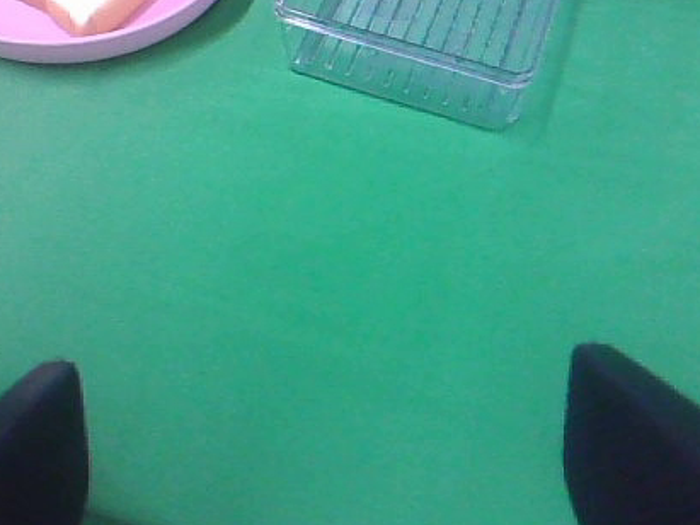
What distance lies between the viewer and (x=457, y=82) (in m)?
0.418

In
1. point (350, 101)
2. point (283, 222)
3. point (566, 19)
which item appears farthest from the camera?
point (566, 19)

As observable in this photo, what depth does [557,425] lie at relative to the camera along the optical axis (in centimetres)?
36.7

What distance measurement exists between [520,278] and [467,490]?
0.100m

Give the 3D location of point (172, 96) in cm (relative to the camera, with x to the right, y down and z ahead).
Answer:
(-9.3, -8.7, 44.0)

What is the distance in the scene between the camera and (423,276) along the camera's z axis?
397 mm

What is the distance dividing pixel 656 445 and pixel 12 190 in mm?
372

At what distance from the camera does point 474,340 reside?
383 mm

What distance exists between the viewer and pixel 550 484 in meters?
0.355

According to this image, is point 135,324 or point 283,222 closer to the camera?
point 135,324

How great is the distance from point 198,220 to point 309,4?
0.140 m

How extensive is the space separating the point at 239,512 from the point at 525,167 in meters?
0.214

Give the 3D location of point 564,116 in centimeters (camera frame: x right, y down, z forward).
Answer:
(11.2, -7.6, 44.6)

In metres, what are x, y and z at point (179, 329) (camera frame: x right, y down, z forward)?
(-0.075, 0.030, 0.378)

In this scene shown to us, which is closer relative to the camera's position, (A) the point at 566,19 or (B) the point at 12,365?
(B) the point at 12,365

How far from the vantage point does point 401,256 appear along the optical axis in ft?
1.316

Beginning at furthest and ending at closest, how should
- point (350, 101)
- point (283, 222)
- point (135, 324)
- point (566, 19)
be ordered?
point (566, 19)
point (350, 101)
point (283, 222)
point (135, 324)

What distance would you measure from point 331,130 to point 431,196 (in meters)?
0.063

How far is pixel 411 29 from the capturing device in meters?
0.470

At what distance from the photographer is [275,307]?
38.6 cm

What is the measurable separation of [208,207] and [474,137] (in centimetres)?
14.1

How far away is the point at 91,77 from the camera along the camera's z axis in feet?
1.452

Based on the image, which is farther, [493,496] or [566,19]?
[566,19]
